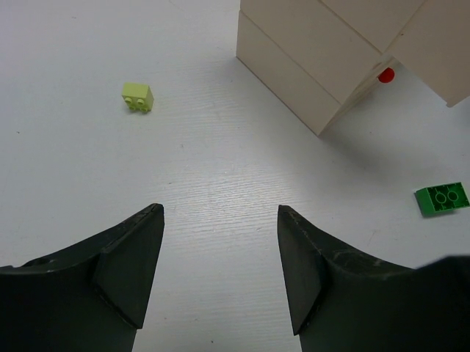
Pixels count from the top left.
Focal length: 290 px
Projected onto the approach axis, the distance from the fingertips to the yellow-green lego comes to 23cm.
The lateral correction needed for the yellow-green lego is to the left.
